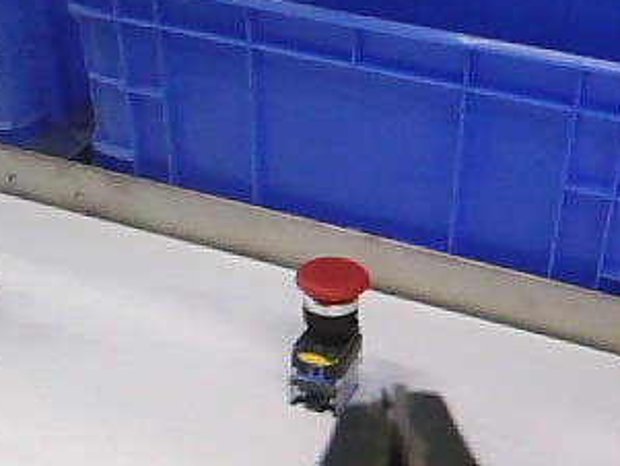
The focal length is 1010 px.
Query: Report the depth value at the point at (242,29).
Result: 24.1 in.
Query: does the point at (209,69) exceed 10 in in distance from the camera
(yes/no)
Result: Yes.
Query: what depth is the point at (561,314) at
Result: 24.0 in.
